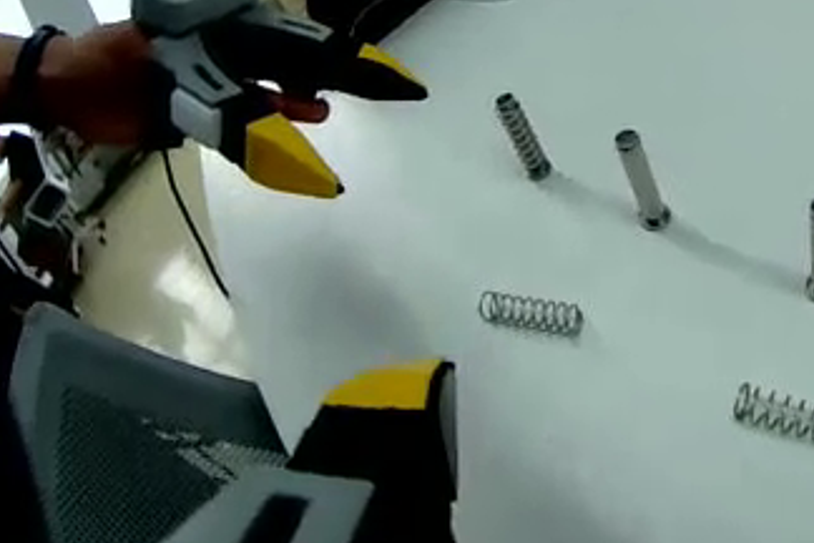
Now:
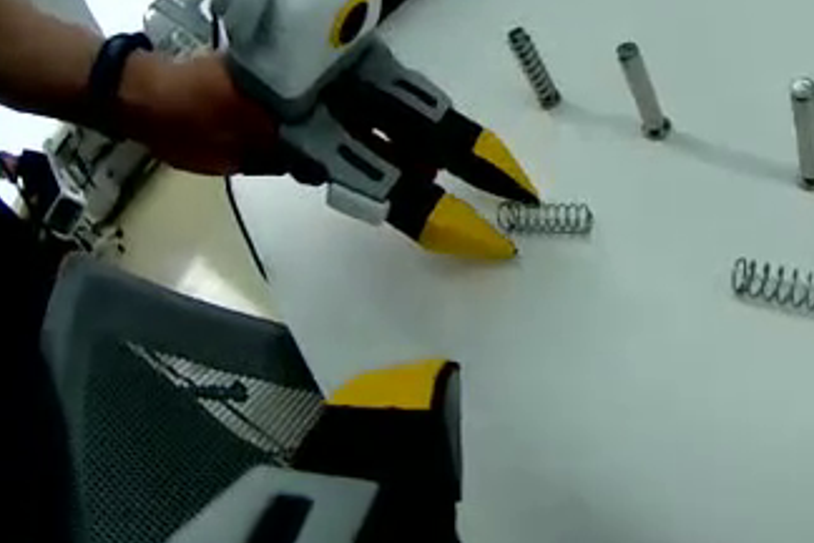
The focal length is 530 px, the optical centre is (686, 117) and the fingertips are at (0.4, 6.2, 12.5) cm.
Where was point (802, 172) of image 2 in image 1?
[813, 282]
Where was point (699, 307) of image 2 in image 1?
[697, 429]
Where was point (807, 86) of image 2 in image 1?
out of view
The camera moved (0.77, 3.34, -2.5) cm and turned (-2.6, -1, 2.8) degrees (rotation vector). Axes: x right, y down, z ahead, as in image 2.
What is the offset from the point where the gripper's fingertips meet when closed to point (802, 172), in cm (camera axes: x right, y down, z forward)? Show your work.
Same point in image 1: (813, 282)
Lens distortion: too large to triangulate
Depth by eye ≈ 24.2 cm
Right of the camera = (x − centre x) × depth / focal length = (802 − 686) × 24.2 / 530 = 5.3 cm
Down from the camera = (y − centre y) × depth / focal length = (172 − 117) × 24.2 / 530 = 2.5 cm
From the fingertips = (right, down, depth) − fingertips = (5.3, 2.5, 24.2) − (0.4, 6.2, 12.5) = (4.9, -3.7, 11.7) cm
If I closed now, would that point be between the fingertips? no
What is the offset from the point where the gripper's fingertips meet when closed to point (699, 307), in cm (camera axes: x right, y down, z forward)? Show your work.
Same point in image 1: (697, 429)
Lens distortion: too large to triangulate
Depth by eye ≈ 21.1 cm
Right of the camera ≈ 0.6 cm
Down from the camera ≈ 7.9 cm
From the fingertips = (right, down, depth) − fingertips = (0.6, 7.9, 21.1) − (0.4, 6.2, 12.5) = (0.2, 1.7, 8.6) cm
If I closed now, would that point be between the fingertips? no
